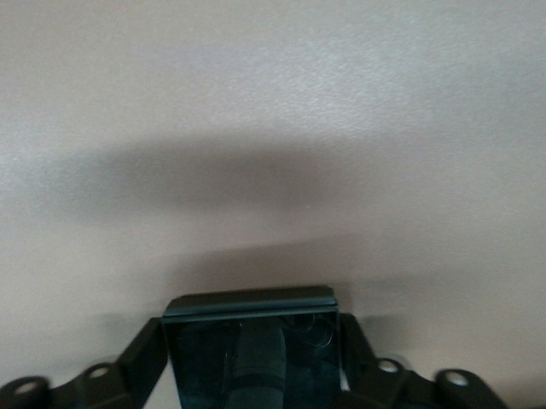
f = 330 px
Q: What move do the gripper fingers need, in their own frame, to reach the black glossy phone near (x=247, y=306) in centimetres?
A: Head 0.0 cm left, 2.4 cm up and 3.0 cm back.
